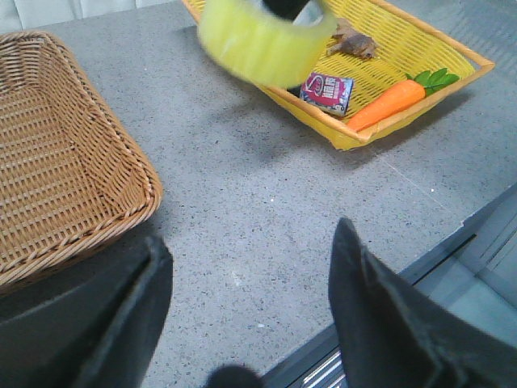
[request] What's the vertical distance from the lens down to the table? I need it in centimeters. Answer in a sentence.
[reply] The camera is at 31.4 centimetres.
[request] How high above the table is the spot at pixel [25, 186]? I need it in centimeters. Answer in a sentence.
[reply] Its height is 1.6 centimetres.
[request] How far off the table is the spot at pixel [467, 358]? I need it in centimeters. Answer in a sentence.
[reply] It's 25.1 centimetres up.
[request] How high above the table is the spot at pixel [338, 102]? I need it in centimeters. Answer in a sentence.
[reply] It's 3.9 centimetres up.
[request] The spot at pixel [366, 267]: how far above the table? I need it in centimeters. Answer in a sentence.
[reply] Its height is 23.3 centimetres.
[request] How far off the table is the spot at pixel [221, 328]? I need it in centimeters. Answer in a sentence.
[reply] It's 0.0 centimetres up.
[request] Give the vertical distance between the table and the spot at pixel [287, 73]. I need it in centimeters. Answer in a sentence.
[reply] Its height is 14.7 centimetres.
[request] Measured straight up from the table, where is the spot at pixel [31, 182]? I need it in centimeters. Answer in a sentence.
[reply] Its height is 1.6 centimetres.
